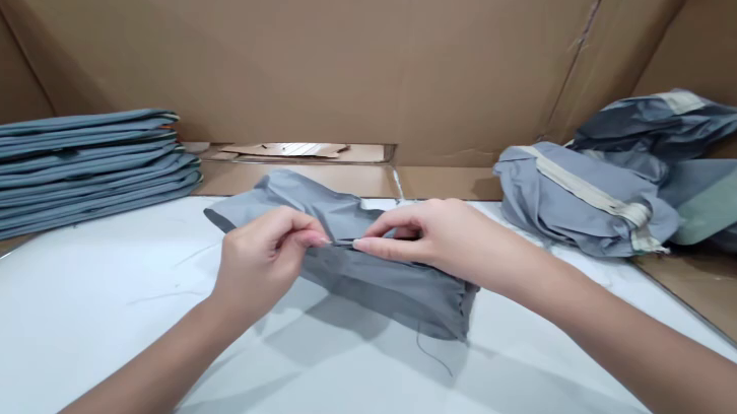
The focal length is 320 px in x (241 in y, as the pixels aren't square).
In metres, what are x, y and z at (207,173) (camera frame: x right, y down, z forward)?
(-0.350, -0.098, 0.671)

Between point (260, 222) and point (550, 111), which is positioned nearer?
point (260, 222)

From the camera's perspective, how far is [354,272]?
26.1 cm

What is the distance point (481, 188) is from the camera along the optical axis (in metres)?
0.618

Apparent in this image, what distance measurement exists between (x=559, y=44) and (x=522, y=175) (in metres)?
0.323

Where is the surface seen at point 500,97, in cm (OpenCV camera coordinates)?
(26.0, -28.5, 60.7)

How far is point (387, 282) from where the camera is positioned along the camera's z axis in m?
0.255

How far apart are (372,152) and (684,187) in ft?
1.876

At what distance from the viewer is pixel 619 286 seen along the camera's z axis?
40.3cm

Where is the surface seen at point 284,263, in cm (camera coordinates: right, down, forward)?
(-6.0, 5.2, 23.0)

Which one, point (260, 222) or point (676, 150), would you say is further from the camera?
point (676, 150)

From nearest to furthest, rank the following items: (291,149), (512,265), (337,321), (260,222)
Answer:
(512,265), (260,222), (337,321), (291,149)

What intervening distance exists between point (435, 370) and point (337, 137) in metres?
0.556

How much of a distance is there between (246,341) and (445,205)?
0.257 metres

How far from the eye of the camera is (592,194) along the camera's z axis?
490 mm

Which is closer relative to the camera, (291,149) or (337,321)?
(337,321)

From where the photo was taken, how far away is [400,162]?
708 mm

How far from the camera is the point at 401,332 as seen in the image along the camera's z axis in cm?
32.6

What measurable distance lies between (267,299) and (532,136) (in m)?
0.672

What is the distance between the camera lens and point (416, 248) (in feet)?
0.719

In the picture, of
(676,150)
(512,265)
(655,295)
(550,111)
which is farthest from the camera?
(550,111)

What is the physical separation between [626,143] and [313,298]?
62.8 centimetres

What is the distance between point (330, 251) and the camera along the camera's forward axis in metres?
0.258
